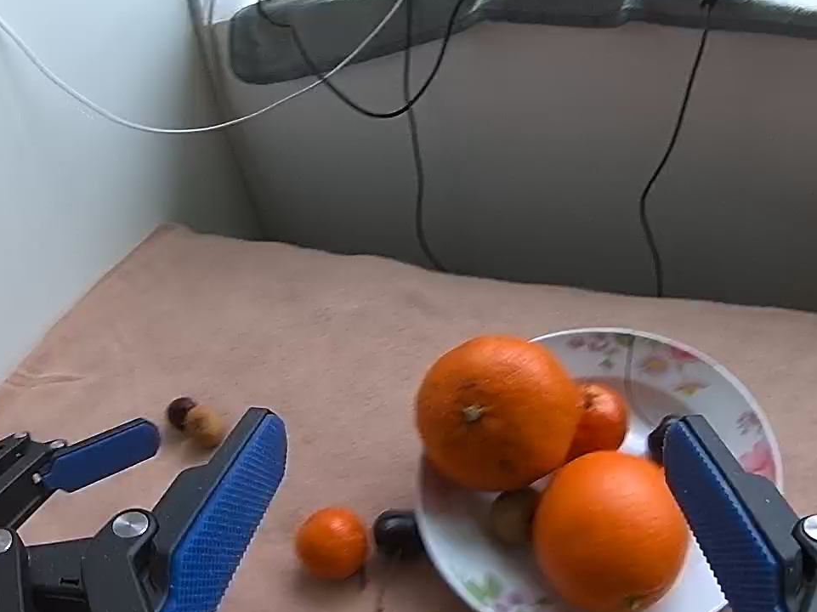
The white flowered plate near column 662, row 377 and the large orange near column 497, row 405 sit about 11.4 cm from each other.
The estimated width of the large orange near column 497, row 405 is 7.3 cm.
